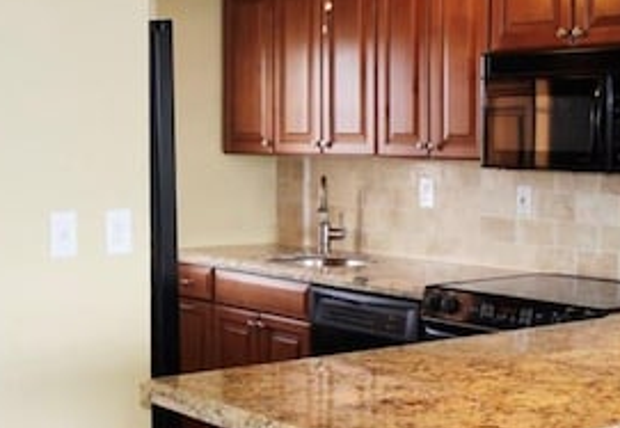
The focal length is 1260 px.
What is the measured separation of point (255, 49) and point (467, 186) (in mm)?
1287

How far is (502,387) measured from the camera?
2741 mm

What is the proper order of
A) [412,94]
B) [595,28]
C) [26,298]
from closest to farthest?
[26,298] < [595,28] < [412,94]

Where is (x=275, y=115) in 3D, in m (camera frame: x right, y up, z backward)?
(-0.16, 0.46, -5.86)

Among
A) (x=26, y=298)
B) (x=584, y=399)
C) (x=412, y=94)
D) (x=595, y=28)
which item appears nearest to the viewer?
(x=584, y=399)

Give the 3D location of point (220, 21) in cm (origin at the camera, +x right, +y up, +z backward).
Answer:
(-44, 94, -617)

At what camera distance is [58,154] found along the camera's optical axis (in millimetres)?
3516

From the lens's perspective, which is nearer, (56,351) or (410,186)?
(56,351)

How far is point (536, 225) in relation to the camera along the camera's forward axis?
16.6 feet

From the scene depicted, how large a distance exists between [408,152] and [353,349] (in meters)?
0.87

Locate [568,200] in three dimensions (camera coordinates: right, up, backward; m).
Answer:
(1.00, 0.05, -4.92)

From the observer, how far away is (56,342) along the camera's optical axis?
11.6 ft

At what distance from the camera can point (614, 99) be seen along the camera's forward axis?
4.24m

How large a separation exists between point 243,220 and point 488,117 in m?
1.91

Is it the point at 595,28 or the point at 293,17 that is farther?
the point at 293,17

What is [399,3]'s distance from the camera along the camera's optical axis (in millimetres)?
5195

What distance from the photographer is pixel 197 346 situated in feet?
18.7

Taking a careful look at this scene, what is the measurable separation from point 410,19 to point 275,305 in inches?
51.1

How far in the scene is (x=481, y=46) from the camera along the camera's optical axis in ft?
15.8

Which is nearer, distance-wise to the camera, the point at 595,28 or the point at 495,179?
the point at 595,28

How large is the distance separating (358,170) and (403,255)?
1.63 feet

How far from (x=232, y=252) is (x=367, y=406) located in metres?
3.46

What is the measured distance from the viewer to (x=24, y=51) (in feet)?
11.3
